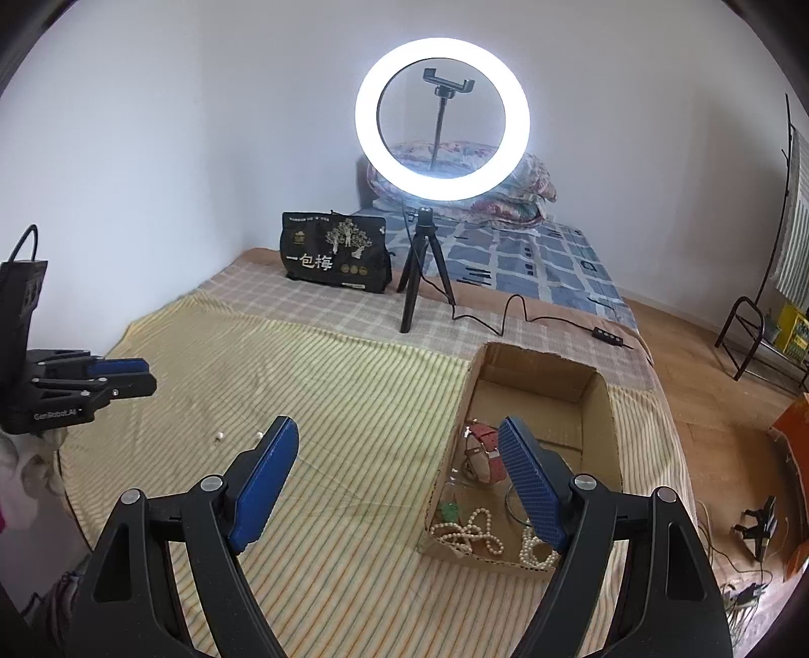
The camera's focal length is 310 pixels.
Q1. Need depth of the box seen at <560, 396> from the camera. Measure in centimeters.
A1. It's 37.4 cm away.

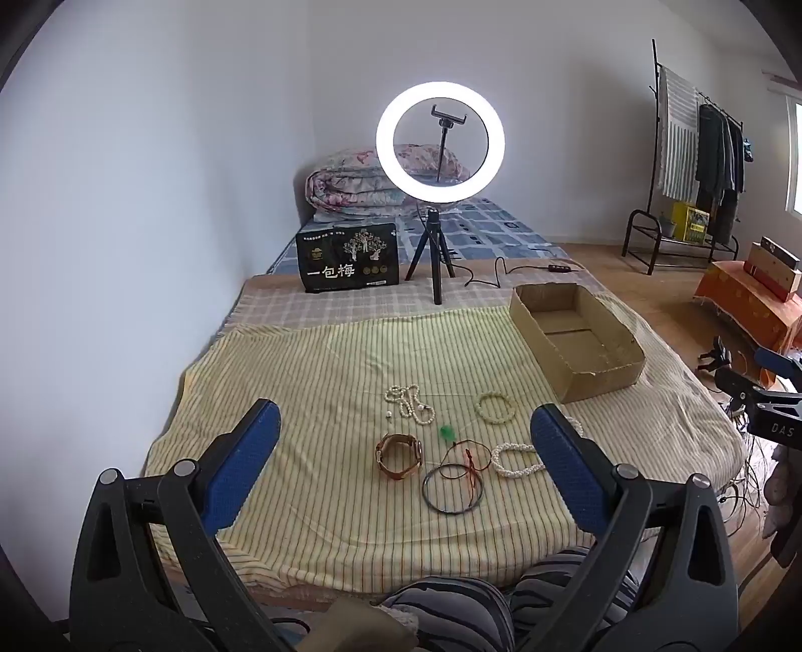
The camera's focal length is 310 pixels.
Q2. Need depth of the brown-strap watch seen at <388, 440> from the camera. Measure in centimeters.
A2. It's 36.3 cm away.

